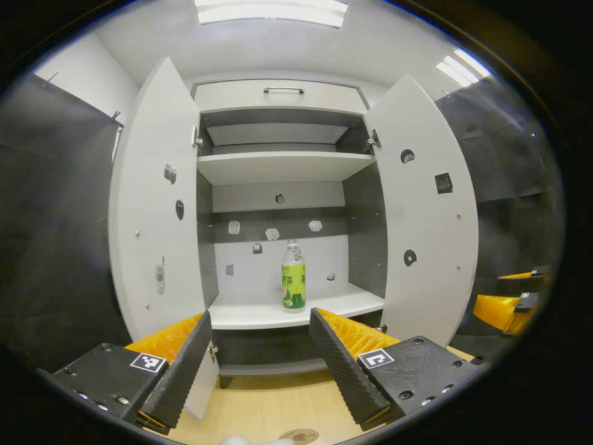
- How far off is the spot at pixel (264, 312) from whoever took this picture?
[a] 0.302 metres [b] 0.461 metres [c] 0.198 metres
- b
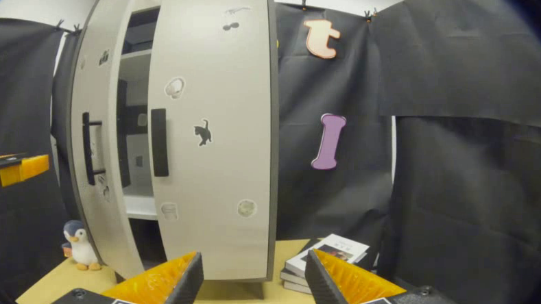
- How far off is the spot at pixel (390, 172) from whoever took this picture?
[a] 0.149 metres [b] 1.032 metres [c] 0.541 metres [d] 0.284 metres
- b
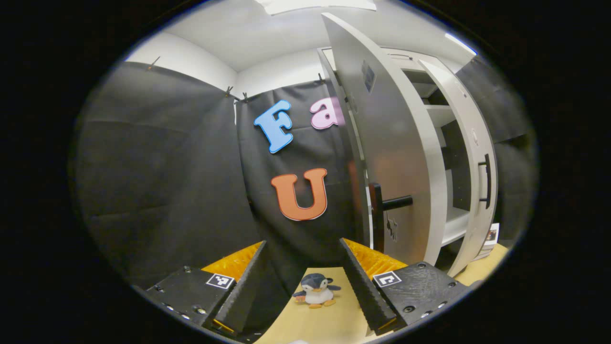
- How far off is the spot at pixel (328, 227) from whoever took this picture?
[a] 0.859 metres [b] 1.536 metres
- a
